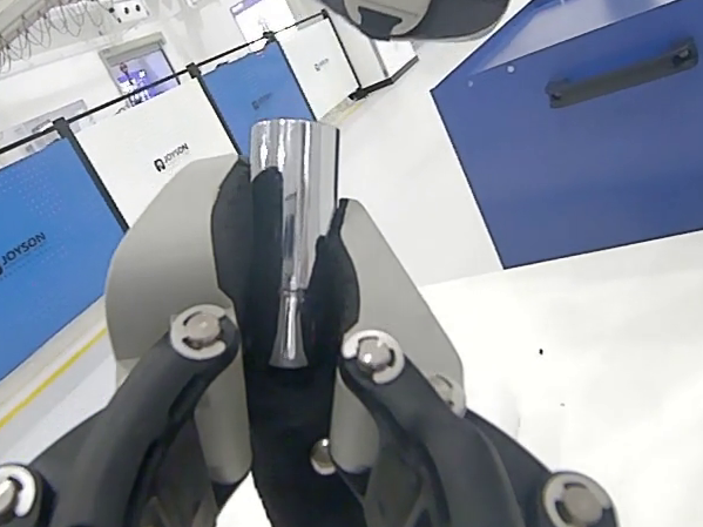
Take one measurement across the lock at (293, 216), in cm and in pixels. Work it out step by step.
True size ≈ 5.1 cm
Opposite edges: (293, 119), (293, 369)
Size in the image = 369 - 119 = 250 px
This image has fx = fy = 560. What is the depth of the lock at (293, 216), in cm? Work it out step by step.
Depth = focal length * true size / size in the image = 560 * 5.1 / 250 = 11.4 cm
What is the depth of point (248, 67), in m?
5.247
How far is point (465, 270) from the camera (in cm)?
198.8
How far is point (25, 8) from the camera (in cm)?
625.2
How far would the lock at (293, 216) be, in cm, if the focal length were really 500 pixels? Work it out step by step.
Depth = focal length * true size / size in the image = 500 * 5.1 / 250 = 10.2 cm
